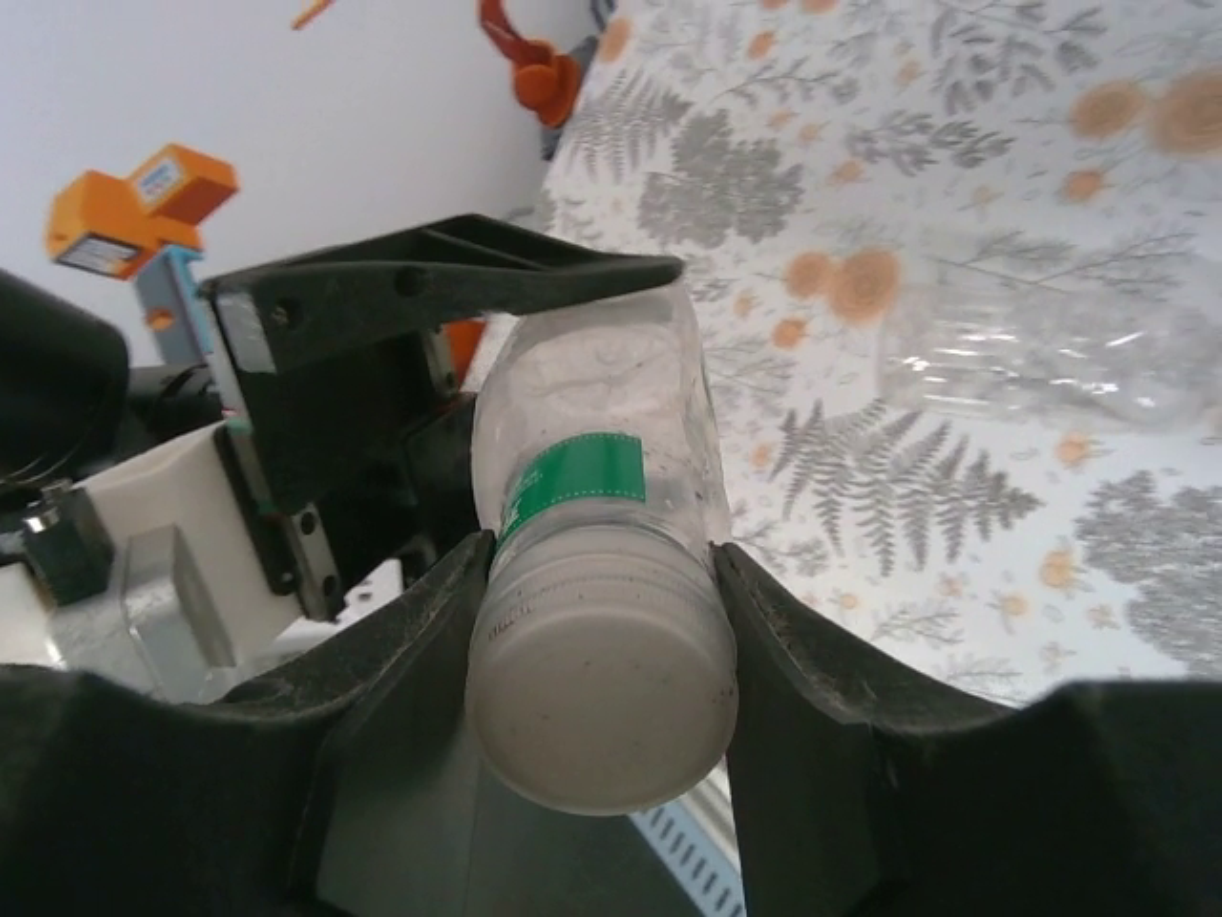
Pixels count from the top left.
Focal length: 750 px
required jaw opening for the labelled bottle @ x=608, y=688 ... 3.8 cm.
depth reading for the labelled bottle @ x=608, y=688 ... 10.9 cm.
